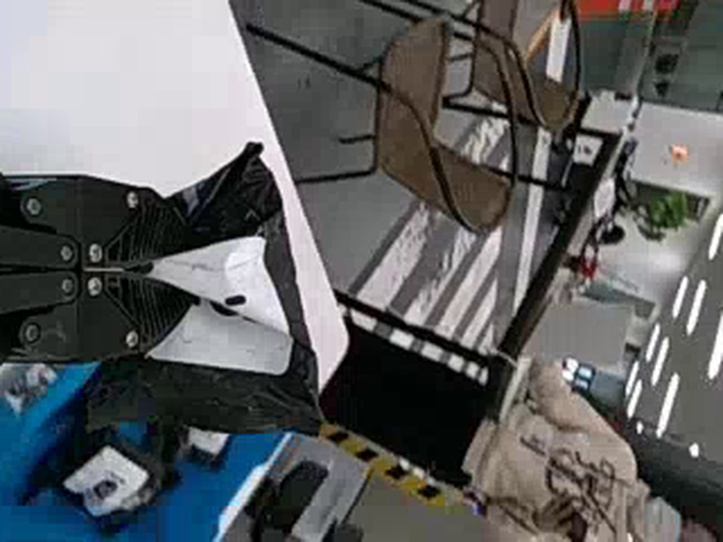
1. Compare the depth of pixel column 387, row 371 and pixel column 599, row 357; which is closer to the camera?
pixel column 599, row 357
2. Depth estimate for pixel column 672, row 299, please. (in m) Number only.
8.22
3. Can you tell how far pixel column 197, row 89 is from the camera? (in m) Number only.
0.43
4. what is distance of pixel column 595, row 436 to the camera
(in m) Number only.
1.60
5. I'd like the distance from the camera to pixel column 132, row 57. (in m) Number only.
0.37
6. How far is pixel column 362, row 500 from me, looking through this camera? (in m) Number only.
2.60
